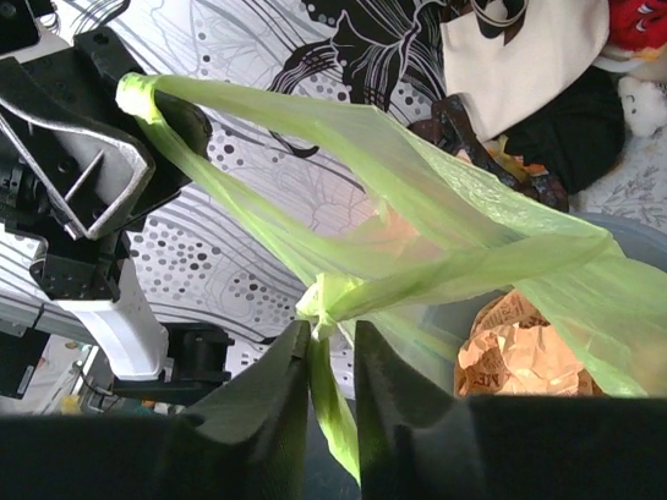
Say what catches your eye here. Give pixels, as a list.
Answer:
- knot [321, 296]

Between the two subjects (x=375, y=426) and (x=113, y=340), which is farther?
(x=113, y=340)

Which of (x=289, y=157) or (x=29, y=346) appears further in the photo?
(x=29, y=346)

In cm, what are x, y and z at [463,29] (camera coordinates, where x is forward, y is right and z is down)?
(77.6, 20.9, -35.4)

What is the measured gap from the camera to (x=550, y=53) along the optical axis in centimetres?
63.2

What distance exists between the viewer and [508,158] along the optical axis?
75.4 centimetres

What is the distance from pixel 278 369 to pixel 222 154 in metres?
0.72

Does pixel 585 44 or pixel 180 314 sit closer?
pixel 585 44

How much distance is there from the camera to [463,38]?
2.551ft

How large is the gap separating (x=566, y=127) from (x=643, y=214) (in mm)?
155

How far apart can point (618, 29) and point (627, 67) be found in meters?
0.05

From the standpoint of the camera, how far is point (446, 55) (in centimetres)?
80.2

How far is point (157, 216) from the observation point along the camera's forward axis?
780 millimetres

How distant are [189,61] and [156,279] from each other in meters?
0.36

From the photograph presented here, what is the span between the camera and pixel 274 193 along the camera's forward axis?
2.770 feet

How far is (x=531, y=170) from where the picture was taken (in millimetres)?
726

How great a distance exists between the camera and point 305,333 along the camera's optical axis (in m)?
0.13

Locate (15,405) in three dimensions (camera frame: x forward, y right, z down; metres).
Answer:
(0.875, -0.603, 0.294)
